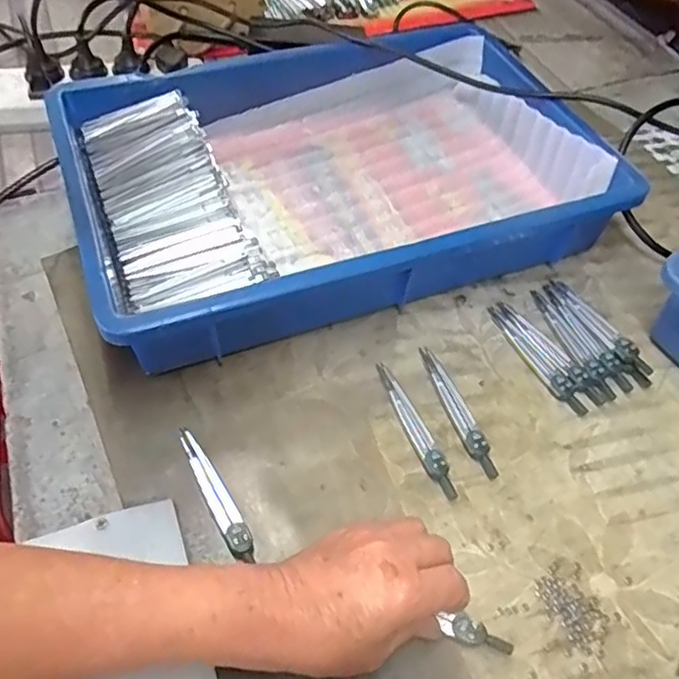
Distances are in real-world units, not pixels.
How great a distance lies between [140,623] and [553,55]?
731mm

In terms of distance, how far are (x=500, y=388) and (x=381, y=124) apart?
0.312 metres

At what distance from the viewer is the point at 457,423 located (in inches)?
17.13

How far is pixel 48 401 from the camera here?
0.425 m

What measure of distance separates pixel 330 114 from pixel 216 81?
0.116 metres

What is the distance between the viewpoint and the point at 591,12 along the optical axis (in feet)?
2.577

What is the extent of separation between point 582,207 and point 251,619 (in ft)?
1.207

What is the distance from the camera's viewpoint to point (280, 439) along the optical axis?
42.1cm

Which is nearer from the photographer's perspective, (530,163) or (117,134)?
(117,134)

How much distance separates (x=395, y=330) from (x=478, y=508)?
0.492 feet

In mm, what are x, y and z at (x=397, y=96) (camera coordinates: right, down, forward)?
(59, -247, 626)

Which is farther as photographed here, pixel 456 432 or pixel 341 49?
pixel 341 49

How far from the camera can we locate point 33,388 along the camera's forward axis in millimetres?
430

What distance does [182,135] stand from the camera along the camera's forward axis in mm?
473

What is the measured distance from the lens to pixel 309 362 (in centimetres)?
45.9

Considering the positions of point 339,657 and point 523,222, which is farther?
point 523,222

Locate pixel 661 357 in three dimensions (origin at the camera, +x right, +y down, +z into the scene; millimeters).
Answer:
(252, 14, 480)

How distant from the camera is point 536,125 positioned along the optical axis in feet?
1.832

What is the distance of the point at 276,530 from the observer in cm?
38.3

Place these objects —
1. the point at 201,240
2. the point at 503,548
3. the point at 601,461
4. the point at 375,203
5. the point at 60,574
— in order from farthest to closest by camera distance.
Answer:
the point at 375,203 → the point at 201,240 → the point at 601,461 → the point at 503,548 → the point at 60,574

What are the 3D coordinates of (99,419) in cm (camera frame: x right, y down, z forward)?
(-16.4, 5.4, 41.9)

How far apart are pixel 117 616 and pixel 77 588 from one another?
0.88 inches

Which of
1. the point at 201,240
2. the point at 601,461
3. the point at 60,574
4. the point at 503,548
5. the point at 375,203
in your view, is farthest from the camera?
the point at 375,203
